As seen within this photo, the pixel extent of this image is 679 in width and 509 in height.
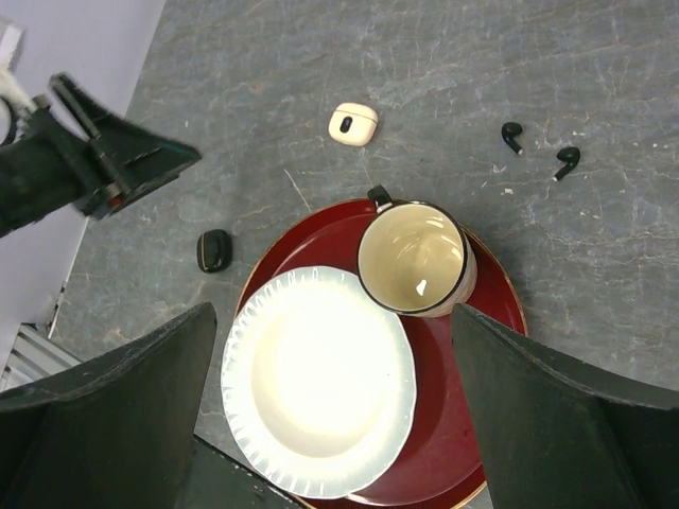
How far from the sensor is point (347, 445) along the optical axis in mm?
371

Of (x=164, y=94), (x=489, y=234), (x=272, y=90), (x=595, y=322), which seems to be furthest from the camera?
(x=164, y=94)

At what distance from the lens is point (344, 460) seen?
36.3 cm

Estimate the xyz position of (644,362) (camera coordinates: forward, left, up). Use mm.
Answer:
(315, -236, -82)

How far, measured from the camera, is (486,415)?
0.114 m

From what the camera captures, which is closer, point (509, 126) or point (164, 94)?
point (509, 126)

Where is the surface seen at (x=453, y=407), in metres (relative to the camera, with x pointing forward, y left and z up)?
(0.365, -0.103, -0.135)

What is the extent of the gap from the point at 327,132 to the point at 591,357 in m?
0.350

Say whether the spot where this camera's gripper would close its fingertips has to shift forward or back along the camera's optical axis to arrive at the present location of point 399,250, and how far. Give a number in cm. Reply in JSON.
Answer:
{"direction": "forward", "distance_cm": 23.4}

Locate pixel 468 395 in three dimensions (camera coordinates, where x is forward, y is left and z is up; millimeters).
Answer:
(130, -41, -44)

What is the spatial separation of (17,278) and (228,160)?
421mm

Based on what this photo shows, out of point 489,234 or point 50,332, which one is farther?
point 50,332

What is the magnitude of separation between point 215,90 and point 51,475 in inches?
23.54

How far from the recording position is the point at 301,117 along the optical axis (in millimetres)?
506

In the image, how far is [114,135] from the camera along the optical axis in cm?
33.4

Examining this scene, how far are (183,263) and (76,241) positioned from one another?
0.934 feet

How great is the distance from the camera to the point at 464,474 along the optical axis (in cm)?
35.0

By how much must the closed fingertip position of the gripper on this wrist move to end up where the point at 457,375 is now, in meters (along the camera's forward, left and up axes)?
(0.219, -0.109, -0.087)

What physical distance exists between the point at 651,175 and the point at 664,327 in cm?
12.3

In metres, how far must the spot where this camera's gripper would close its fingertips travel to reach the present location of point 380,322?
0.231

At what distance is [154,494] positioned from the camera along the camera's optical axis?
0.324ft

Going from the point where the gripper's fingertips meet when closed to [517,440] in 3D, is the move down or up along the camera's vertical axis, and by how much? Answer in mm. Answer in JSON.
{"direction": "down", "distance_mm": 22}

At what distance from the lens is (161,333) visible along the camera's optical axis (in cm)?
11.2

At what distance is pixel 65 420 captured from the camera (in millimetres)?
66

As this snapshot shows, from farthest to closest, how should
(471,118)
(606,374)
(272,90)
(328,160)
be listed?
(272,90) → (328,160) → (471,118) → (606,374)

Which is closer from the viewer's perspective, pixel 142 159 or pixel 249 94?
pixel 142 159

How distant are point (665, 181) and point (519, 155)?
11.5 centimetres
